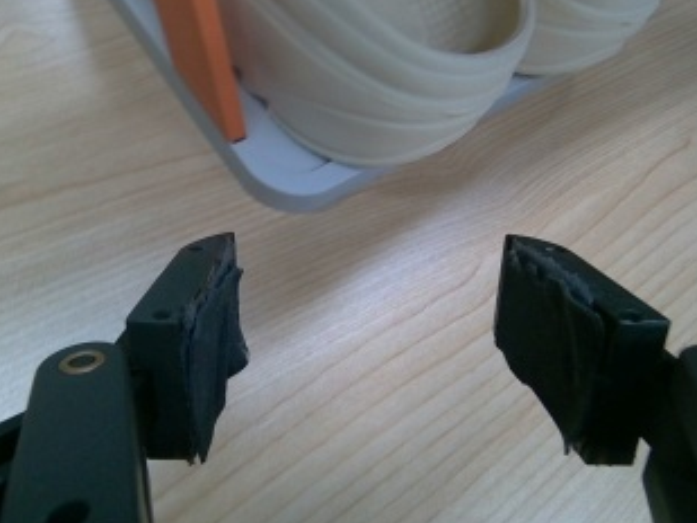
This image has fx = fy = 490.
> What distance separates the spot at column 585, row 28 from the camera?
[A] 40.4 centimetres
[B] 19.5 centimetres
[C] 83.8 centimetres
[B]
> is the camera less than 30 centimetres away from the orange post located at column 204, row 61
[A] Yes
[B] No
[A]
> Looking at this photo, what's the depth of the spot at column 519, row 253?
[A] 29.8 centimetres
[B] 9.8 centimetres
[C] 17.1 centimetres
[B]
> Work out how far the spot at column 533, row 222 is from the camera's viewpoint.
[A] 36.2 centimetres
[B] 20.7 centimetres
[C] 63.4 centimetres
[D] 110.9 centimetres
[B]
> Need to know the nearer one: the spot at column 395, row 479 or the spot at column 422, row 267.
[A] the spot at column 395, row 479
[B] the spot at column 422, row 267
[A]
> I need the actual distance from the spot at column 395, row 479 to the spot at column 610, row 307, not the on-screen one.
[A] 18.0 centimetres
[B] 9.8 centimetres
[B]
> Which one is closer to the lens, the spot at column 134, row 143 or the spot at column 610, row 307, in this image?
[A] the spot at column 134, row 143
[B] the spot at column 610, row 307
[B]
> What's the straight distance from the spot at column 533, row 222 over to the orange post located at column 204, row 61?
[A] 14.2 centimetres
[B] 6.8 centimetres
[A]
